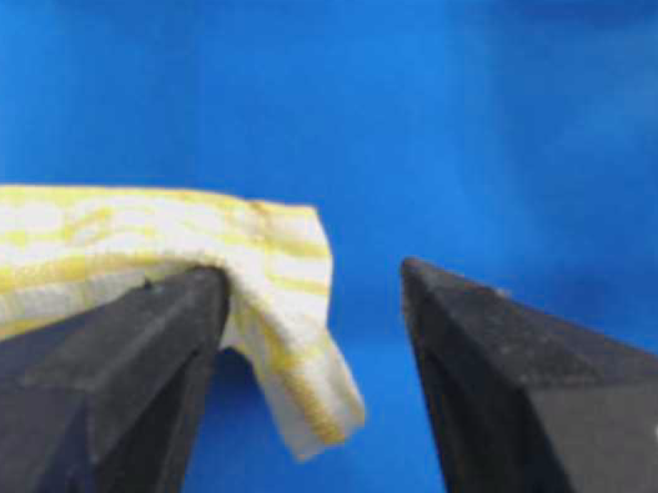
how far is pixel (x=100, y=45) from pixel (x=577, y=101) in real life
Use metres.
0.170 metres
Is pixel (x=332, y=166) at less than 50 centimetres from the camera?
yes
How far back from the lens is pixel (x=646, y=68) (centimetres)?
30.5 centimetres
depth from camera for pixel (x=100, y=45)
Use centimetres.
26.2 centimetres
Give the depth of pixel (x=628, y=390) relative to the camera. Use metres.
0.083 metres
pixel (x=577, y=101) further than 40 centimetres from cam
no
